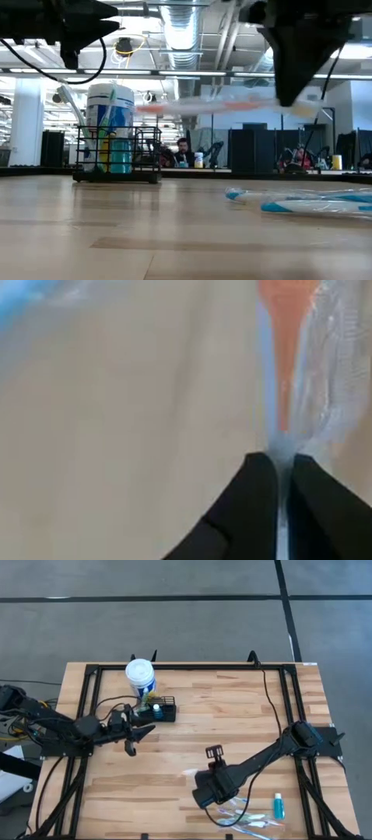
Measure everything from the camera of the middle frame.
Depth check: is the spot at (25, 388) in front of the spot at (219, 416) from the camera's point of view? Yes.
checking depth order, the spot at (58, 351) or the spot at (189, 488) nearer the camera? spot at (58, 351)
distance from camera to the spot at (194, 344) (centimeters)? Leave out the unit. 20.1
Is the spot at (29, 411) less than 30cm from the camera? Yes.
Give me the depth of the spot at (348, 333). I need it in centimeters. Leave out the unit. 22.9
